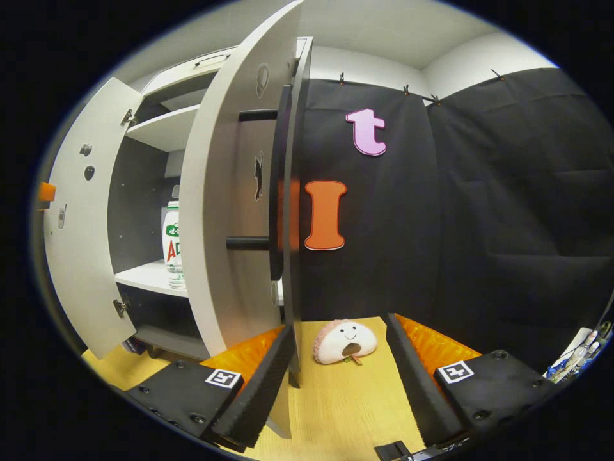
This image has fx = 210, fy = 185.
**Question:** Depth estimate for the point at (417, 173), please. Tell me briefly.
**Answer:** 0.81 m from the camera.

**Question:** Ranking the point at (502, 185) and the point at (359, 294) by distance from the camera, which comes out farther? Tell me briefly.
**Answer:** Looks like the point at (359, 294).

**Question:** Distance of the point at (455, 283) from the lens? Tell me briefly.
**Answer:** Close to 0.72 m.

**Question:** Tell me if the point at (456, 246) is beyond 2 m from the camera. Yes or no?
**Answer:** no

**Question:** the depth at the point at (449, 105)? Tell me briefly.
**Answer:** The point at (449, 105) sits about 0.66 m away.

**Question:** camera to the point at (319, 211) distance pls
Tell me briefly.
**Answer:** The depth is 0.80 m.

